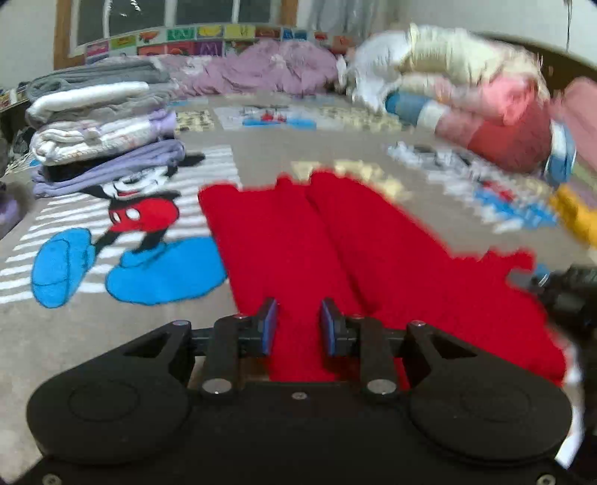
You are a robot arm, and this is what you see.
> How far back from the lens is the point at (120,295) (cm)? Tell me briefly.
The point at (120,295) is at a depth of 17.1 centimetres.
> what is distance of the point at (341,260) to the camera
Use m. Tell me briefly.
The point at (341,260) sits 0.210 metres from the camera.
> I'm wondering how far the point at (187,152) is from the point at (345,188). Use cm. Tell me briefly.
The distance separating the point at (345,188) and the point at (187,152) is roughly 28.7 centimetres.
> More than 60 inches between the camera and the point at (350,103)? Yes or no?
No.
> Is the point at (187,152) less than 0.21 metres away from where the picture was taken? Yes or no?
No.
